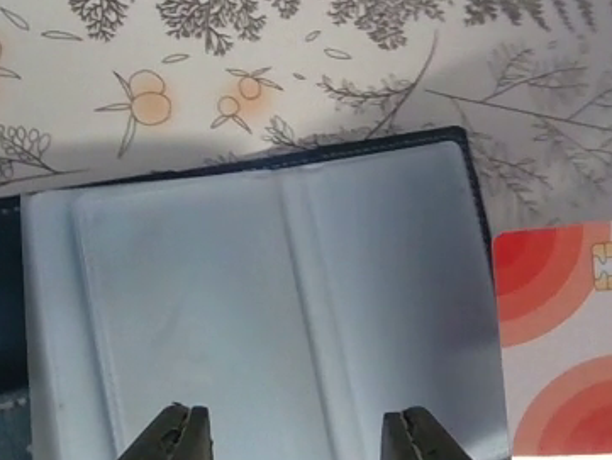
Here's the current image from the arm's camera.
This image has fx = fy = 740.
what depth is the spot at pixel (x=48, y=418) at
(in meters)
0.155

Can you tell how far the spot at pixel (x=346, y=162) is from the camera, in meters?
0.207

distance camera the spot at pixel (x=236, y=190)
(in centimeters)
18.4

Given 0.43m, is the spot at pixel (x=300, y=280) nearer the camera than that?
Yes

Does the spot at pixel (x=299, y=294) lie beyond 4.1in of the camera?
Yes

